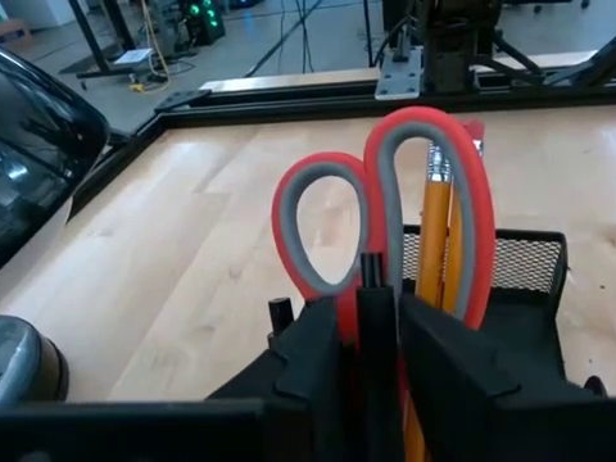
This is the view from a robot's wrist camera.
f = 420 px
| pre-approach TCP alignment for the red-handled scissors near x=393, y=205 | Right 0.01m, up 0.03m. |
